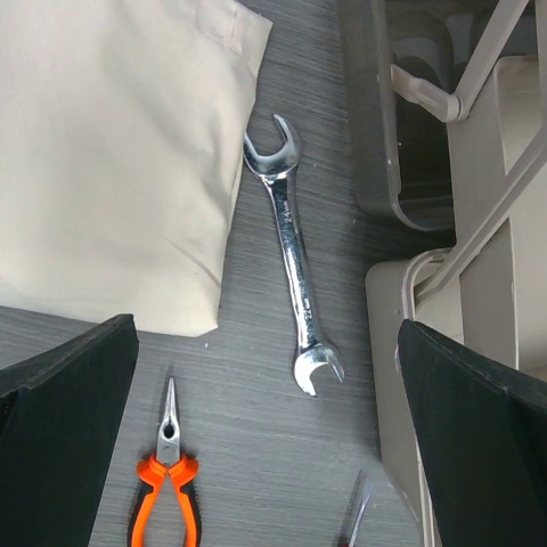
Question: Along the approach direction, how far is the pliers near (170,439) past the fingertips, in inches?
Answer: About 1.5 in.

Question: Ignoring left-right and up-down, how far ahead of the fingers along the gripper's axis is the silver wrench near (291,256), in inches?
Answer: About 6.2 in.

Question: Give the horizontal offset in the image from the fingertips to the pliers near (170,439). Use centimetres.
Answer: 7.7 cm left.

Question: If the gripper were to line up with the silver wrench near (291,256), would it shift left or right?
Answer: Right.

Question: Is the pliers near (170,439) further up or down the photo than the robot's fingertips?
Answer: Down.

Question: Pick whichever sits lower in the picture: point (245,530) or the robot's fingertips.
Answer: Point (245,530).

